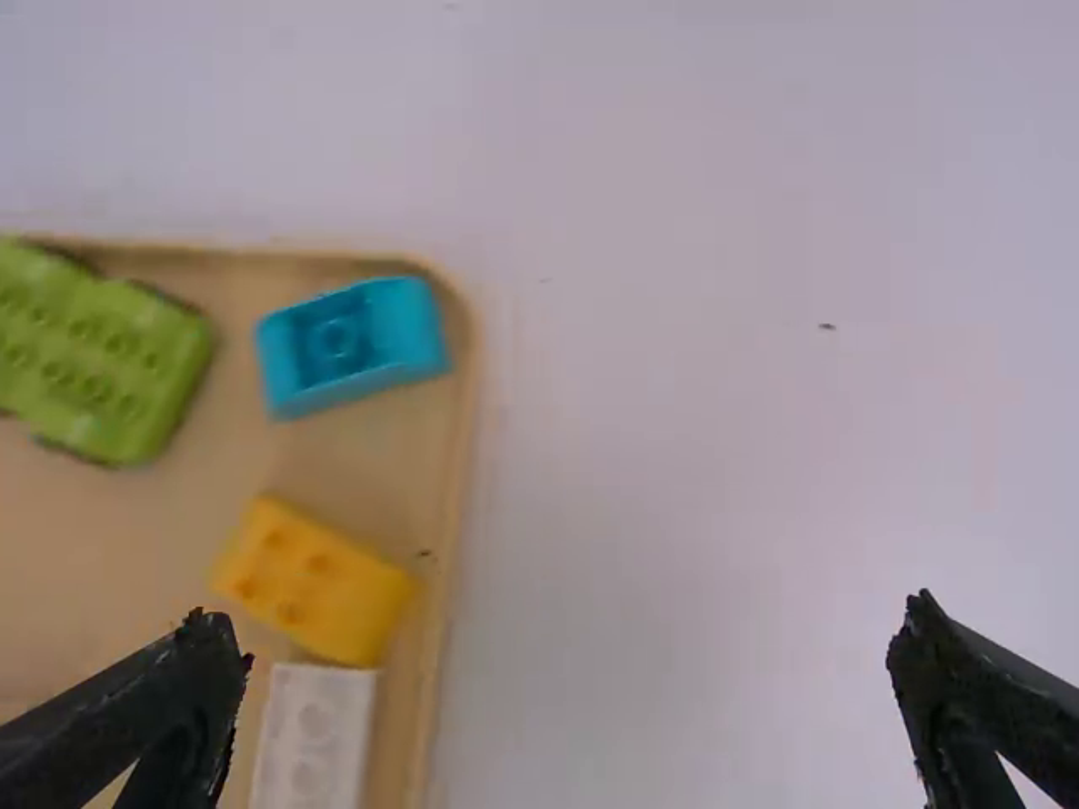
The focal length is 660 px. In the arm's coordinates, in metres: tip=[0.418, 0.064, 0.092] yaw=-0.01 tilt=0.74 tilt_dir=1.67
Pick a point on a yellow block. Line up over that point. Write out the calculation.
Yellow block: at (290, 568)
Spot straight below the gripper: (597, 622)
Gap right in the picture ≈ -0.094 m
Gap up in the picture ≈ 0.017 m
Picture right, in the arm's axes = (cos(yaw), sin(yaw)) = (cos(-0.01), sin(-0.01)) = (1.000, -0.010)
Picture up, in the arm's axes = (-sin(yaw), cos(yaw)) = (0.010, 1.000)
Move = gap right × picture right + gap up × picture up = -0.094 × (1.000, -0.010) + 0.017 × (0.010, 1.000) = (-0.094, 0.018) m
New position = tip + move = (0.418, 0.064) + (-0.094, 0.018) = (0.324, 0.082) m
Distance to move = √((-0.094)² + 0.018²) = 0.096 m
Lined up to begin with (within 0.02 m)? 0.096 ≥ 0.02, so no
